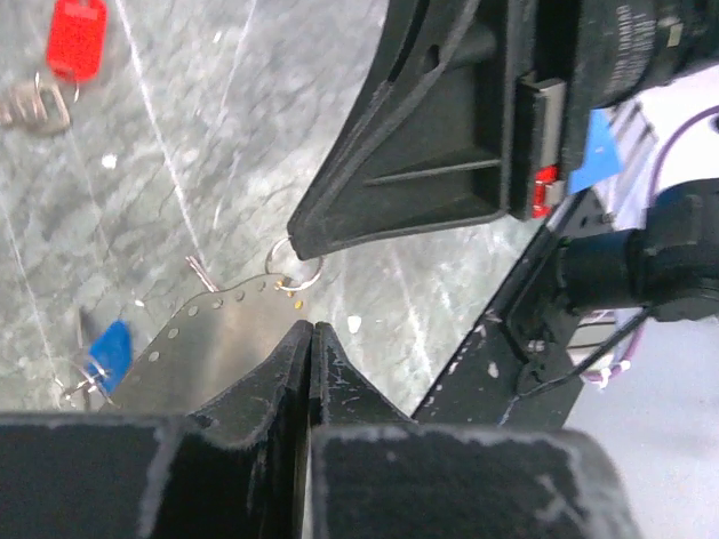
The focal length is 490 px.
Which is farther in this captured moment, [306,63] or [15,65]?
[306,63]

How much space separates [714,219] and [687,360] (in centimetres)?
32.2

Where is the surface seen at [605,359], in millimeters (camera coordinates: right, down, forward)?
(210, 77, 431)

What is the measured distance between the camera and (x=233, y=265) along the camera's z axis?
0.258 metres

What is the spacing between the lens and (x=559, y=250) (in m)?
0.422

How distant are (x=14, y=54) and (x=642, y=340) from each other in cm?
56.3

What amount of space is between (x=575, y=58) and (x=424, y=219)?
71 millimetres

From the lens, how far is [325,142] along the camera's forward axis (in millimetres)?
307

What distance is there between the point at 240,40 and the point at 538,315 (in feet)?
0.969

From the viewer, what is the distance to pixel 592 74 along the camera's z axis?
158mm

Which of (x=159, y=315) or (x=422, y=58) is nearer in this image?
(x=422, y=58)

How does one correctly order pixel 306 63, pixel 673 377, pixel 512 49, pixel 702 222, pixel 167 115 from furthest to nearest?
pixel 673 377 → pixel 702 222 → pixel 306 63 → pixel 167 115 → pixel 512 49

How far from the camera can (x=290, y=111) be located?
294mm

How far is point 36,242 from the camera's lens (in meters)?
0.204

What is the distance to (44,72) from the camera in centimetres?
21.5

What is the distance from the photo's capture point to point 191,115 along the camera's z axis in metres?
0.255

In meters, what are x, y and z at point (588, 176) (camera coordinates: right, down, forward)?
(0.209, -0.085, 0.462)
